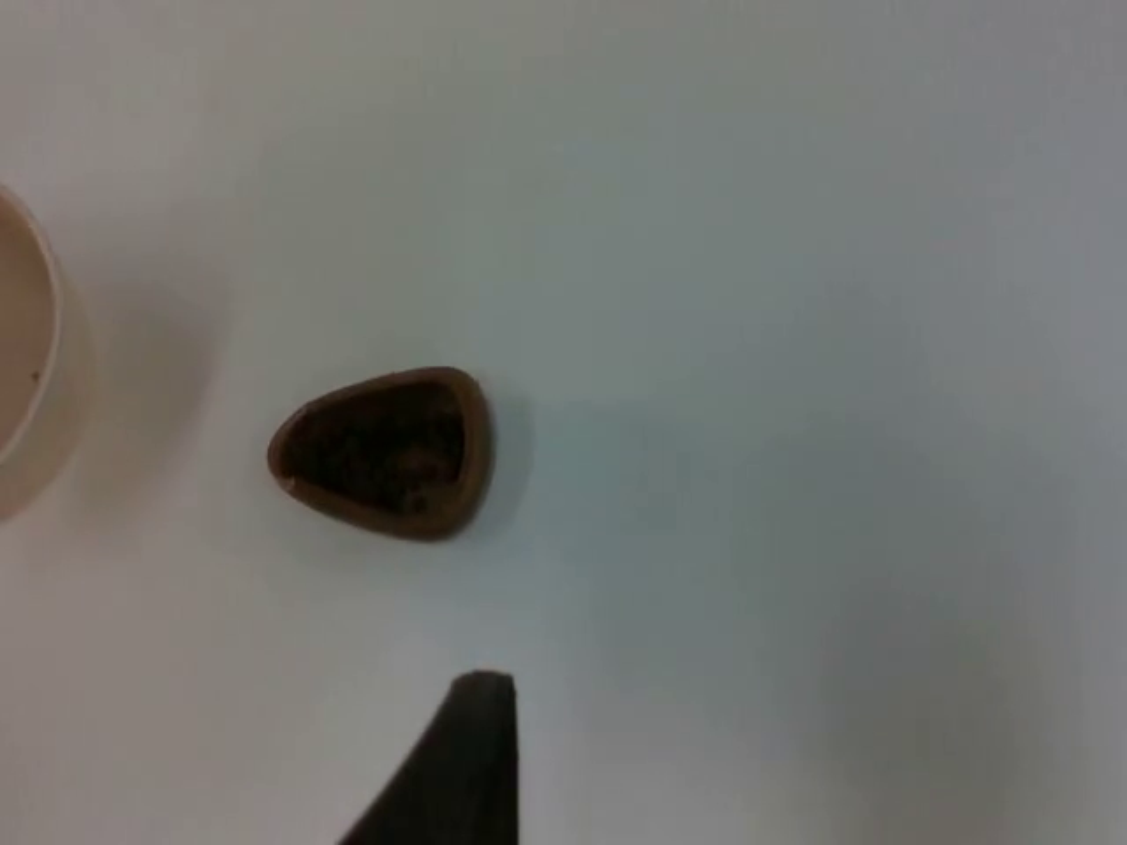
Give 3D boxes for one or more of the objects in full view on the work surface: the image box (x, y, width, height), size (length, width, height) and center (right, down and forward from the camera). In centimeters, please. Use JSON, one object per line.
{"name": "brown triangular bowl", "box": [268, 368, 225, 171], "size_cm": [9.2, 6.9, 2.5], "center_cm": [-7.4, 1.3, 44.6]}

